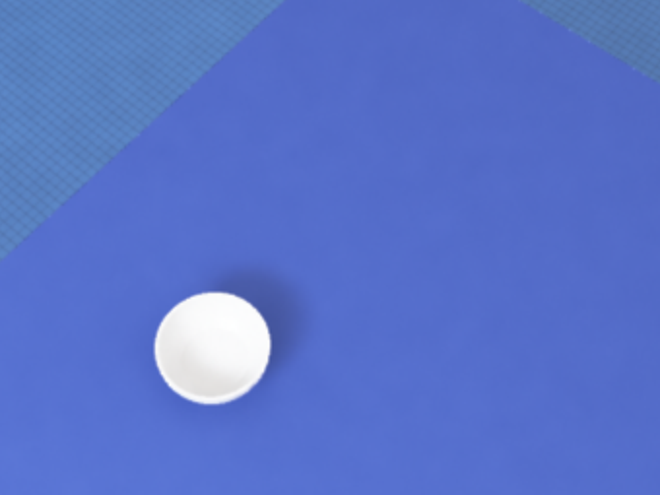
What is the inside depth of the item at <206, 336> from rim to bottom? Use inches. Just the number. 1.3
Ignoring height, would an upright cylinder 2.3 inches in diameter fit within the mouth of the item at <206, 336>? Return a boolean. true
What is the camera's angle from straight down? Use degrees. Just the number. 28
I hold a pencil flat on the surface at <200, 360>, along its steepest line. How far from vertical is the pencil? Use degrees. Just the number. 90
